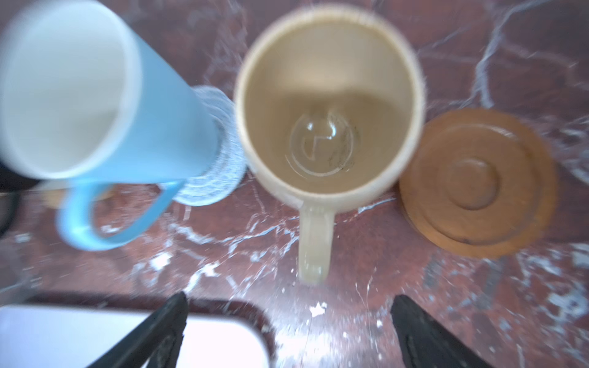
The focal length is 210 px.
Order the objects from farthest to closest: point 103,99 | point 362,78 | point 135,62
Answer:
1. point 103,99
2. point 362,78
3. point 135,62

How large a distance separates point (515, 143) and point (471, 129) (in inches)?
1.25

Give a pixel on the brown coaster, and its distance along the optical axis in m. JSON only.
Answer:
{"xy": [478, 183], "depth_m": 0.166}

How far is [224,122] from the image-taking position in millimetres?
202

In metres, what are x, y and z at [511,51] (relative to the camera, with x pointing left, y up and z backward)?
(-0.187, 0.104, -0.173)

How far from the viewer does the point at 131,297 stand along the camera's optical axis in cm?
21.0

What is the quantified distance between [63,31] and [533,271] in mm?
348

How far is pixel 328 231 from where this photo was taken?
0.105m

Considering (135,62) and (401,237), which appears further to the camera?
(401,237)

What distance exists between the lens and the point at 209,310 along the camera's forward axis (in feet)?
0.645

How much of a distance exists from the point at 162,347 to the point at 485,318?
0.731 feet

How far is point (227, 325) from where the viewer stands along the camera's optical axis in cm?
18.3

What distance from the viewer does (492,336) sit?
161 mm

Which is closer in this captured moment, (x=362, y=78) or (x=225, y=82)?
(x=362, y=78)

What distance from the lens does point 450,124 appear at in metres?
0.168

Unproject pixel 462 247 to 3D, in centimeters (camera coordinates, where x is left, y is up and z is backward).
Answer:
(-13.5, -4.5, -16.0)

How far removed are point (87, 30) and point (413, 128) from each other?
0.582 feet

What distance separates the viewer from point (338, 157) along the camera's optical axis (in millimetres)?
182
